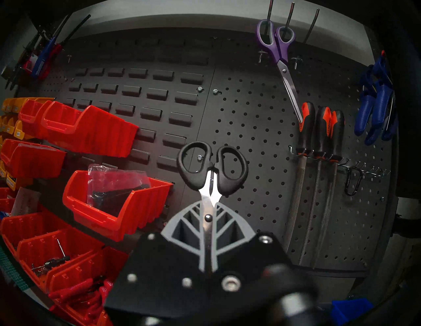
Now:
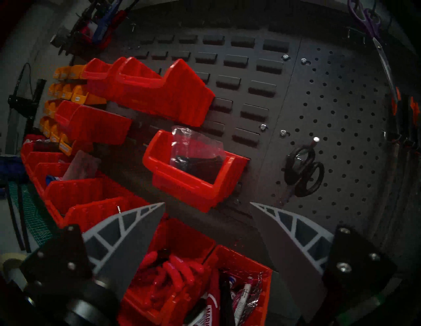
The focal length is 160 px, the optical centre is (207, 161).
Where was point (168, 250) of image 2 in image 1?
[104, 276]
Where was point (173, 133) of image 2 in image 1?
[89, 172]
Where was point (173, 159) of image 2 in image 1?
[90, 195]
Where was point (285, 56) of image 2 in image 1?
[199, 88]
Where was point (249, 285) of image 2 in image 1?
hidden
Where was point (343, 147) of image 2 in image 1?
[252, 165]
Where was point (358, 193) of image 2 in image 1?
[271, 204]
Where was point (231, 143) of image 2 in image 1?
[156, 169]
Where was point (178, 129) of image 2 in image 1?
[94, 167]
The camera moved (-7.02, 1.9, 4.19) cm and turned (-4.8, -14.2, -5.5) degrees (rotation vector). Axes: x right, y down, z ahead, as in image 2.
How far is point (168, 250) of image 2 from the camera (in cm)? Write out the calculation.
Match in image 1: (104, 276)
Lens distortion: too large to triangulate
Depth ≈ 25.7 cm
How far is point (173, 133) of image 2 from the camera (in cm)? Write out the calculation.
Match in image 1: (89, 172)
Lens distortion: too large to triangulate
Depth ≈ 21.4 cm
